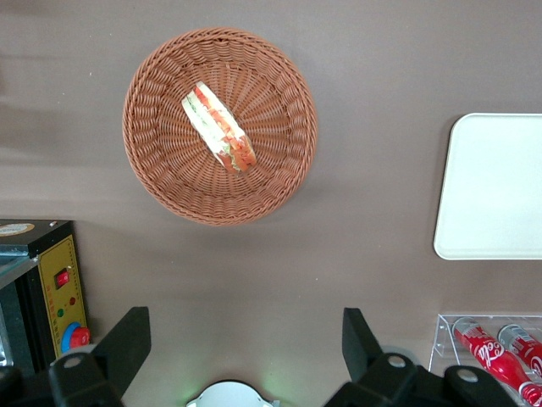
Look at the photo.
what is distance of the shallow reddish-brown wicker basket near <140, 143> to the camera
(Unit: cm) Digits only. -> 51.0
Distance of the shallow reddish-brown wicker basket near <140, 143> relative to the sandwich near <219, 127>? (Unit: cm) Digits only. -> 15.2
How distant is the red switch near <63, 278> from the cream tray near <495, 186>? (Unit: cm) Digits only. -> 77.7
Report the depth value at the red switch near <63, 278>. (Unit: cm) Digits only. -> 56.1
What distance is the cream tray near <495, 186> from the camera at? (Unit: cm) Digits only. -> 58.5
